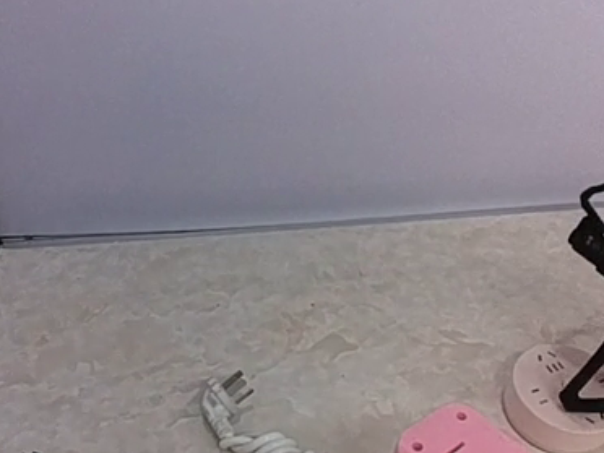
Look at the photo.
- Which is closer to the camera if you compare the point at (124, 408) and the point at (538, 30)? Tell me briefly.
- Looks like the point at (124, 408).
- Roughly how much farther back than the point at (106, 289) is the point at (216, 179)? Roughly is fine. Tell me briefly.
- About 10 cm.
- What's the range from the camera to the point at (468, 296)? Roughly is fine. Tell me briefly.
- Depth: 56 cm.
- At what distance from the camera does the point at (18, 46) appear? Roughly is fine. Answer in a sentence.
- The point at (18, 46) sits about 50 cm away.
- From the camera, how far is the point at (101, 106)? Roughly is fine. Tell me briefly.
- Roughly 56 cm.
- Compute the norm of the vector from the point at (124, 408) to the point at (106, 289). Roughly is fine. Tell me briefly.
- 16 cm
- The point at (468, 296) and the point at (216, 179): distance? Roughly is fine. Answer in a sentence.
- That's roughly 30 cm.
